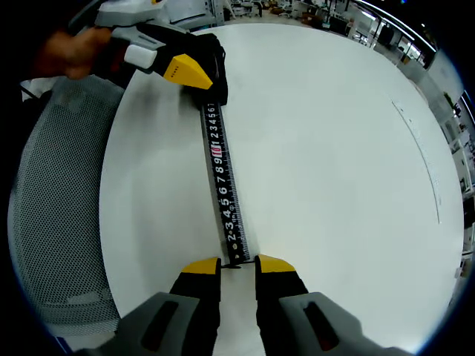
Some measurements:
the black tape measure @ column 226, row 203 depth value: 5 inches
